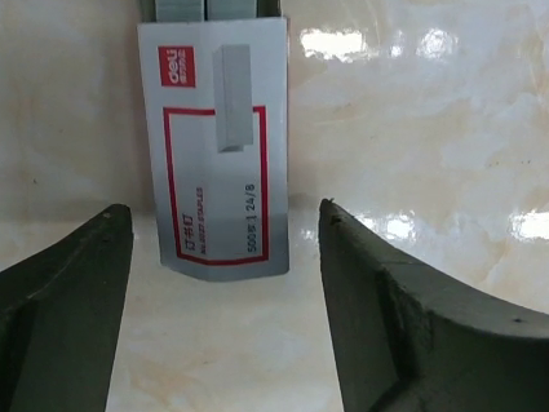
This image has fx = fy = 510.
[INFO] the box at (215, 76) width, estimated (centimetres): 3.5
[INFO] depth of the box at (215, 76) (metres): 0.120
